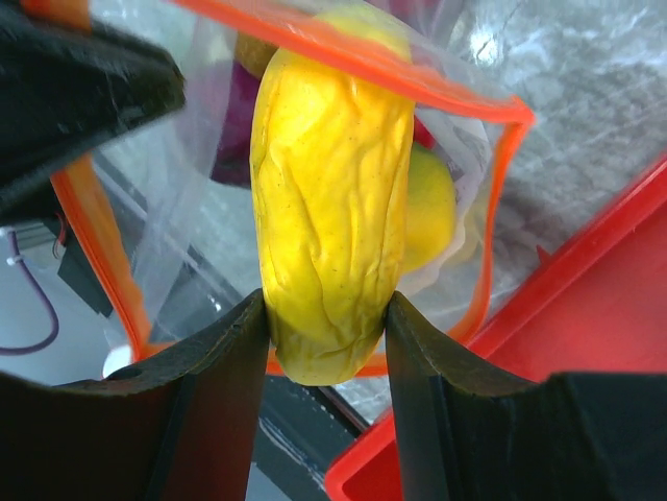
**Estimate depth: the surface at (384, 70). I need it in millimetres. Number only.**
99

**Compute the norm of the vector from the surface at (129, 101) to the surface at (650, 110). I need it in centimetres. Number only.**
27

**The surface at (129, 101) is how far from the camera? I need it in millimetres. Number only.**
105

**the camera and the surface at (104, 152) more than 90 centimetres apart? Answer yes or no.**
no

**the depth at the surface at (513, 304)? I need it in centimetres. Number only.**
21

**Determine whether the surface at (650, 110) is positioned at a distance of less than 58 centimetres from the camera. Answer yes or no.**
yes

